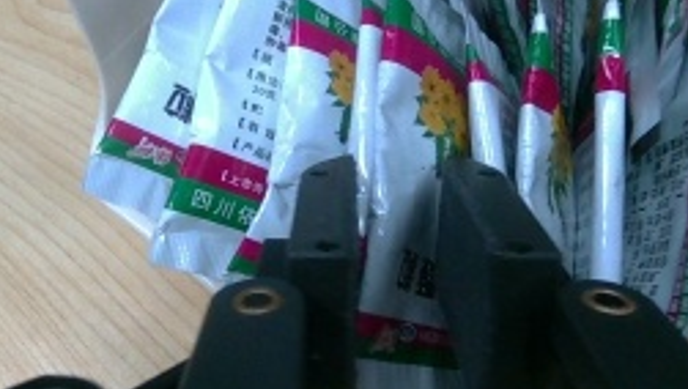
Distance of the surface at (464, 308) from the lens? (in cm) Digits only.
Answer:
8.1
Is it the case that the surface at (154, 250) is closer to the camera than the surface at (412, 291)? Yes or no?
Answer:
no
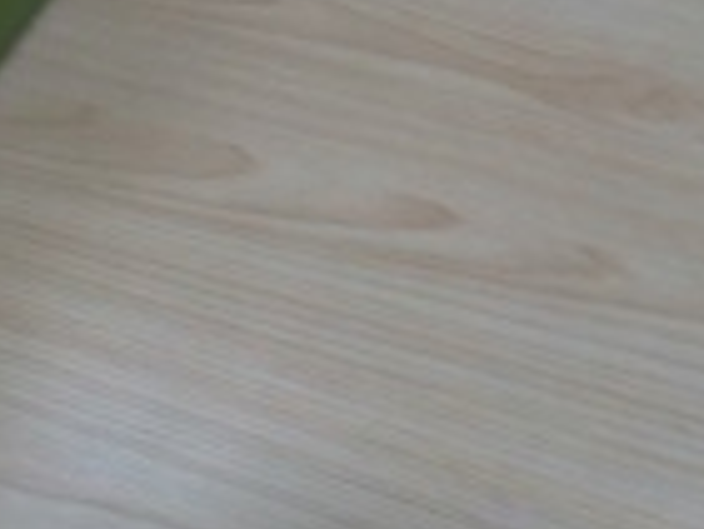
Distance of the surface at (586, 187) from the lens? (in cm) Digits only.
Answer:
26.6
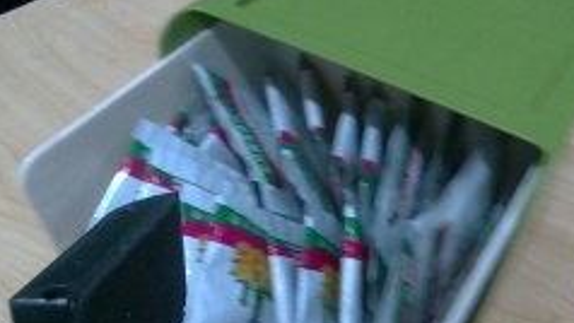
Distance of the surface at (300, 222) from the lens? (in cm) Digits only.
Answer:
17.5
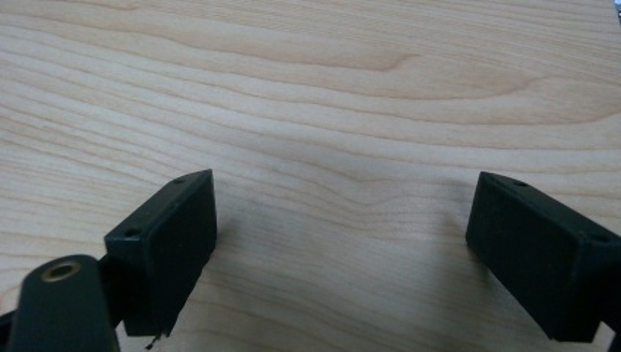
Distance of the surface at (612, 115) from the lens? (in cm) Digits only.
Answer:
12.5
